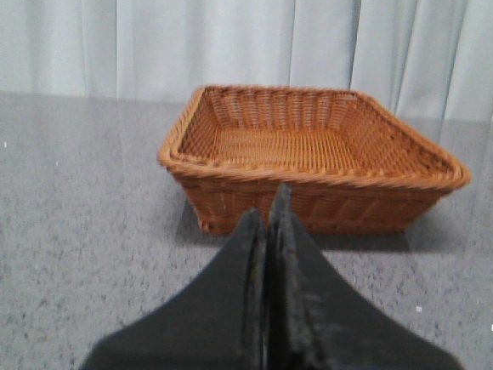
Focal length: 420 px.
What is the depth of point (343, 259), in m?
0.314
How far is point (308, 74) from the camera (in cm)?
77.2
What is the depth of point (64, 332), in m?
0.228
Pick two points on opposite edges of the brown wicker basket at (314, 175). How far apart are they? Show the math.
Physical size ≈ 24.0 cm
Edge pixels: (157, 159), (457, 159)
Size in pixels = 457 - 157 = 300 px
